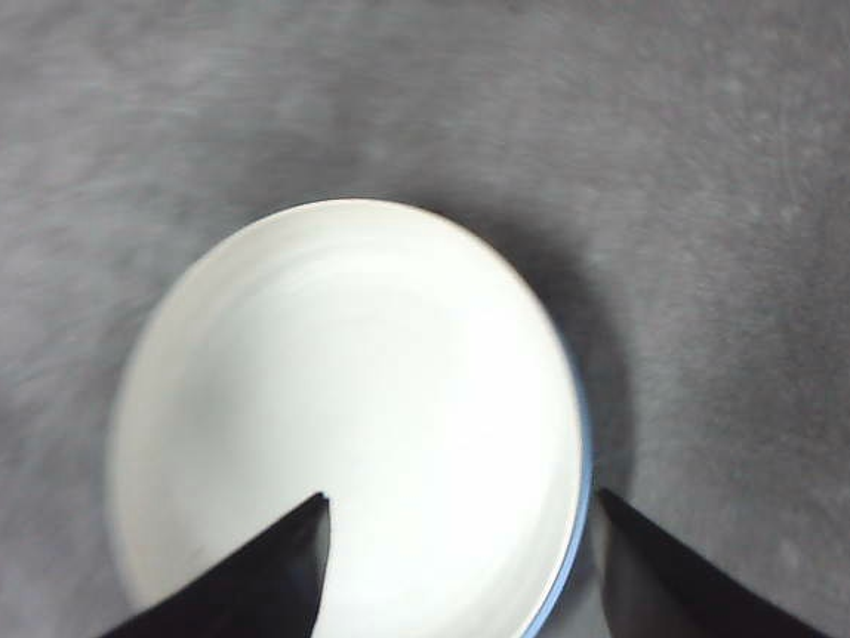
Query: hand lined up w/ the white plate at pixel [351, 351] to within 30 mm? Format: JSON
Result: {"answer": false}
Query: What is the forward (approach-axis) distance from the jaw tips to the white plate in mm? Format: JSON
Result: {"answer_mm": 168}
